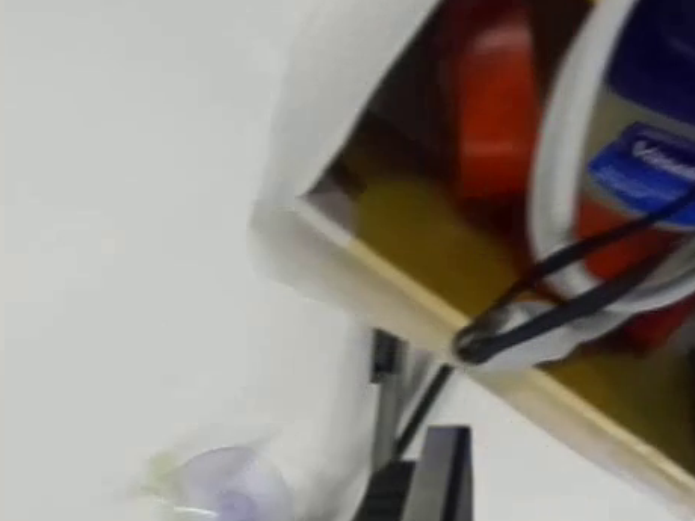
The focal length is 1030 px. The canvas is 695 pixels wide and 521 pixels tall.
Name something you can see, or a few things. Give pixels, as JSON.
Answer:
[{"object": "thin black cord", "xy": [570, 263]}, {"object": "clear suction cup", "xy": [236, 514]}]

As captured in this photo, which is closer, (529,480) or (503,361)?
(503,361)

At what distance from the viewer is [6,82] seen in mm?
312

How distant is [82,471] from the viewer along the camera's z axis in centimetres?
37.5

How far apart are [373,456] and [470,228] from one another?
0.121m

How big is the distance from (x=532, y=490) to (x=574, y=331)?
6.78 inches

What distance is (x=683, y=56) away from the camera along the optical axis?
0.202 m

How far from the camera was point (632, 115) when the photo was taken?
220 mm

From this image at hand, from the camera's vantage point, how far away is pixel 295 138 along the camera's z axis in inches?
9.70

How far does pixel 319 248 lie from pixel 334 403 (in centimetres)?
14.8

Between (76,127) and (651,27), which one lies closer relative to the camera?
(651,27)

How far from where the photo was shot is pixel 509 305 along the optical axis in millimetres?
207

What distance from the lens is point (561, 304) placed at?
0.697 ft

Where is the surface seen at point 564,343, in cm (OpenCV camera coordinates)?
(4.9, 1.9, 22.9)

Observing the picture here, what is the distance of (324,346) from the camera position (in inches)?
13.93

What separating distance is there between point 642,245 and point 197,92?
0.445ft

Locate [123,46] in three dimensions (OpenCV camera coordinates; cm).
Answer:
(-5.9, -5.8, 30.7)

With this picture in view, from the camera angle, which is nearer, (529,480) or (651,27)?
(651,27)
